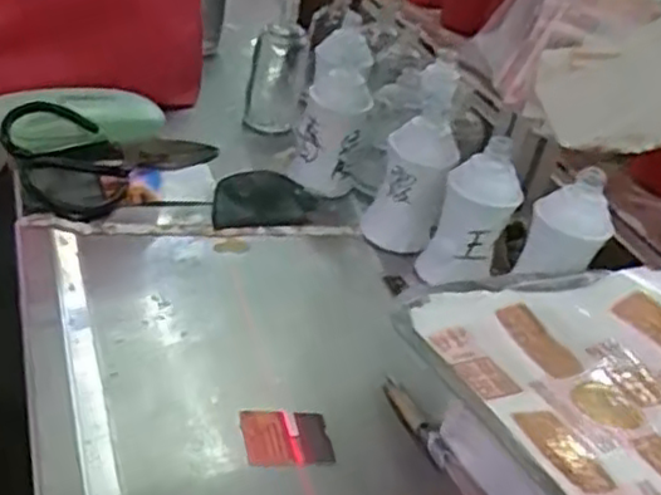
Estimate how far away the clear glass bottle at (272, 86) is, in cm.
79.2
